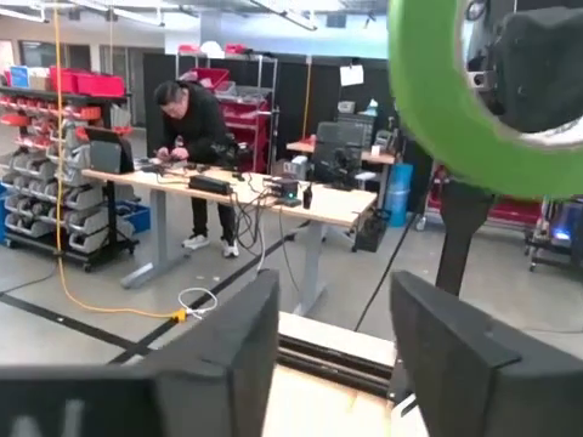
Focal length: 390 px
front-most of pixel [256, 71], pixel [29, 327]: pixel [29, 327]
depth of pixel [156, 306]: 2.59m
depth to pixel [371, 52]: 5.10m
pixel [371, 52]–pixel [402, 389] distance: 5.11m
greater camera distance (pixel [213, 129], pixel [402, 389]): pixel [213, 129]
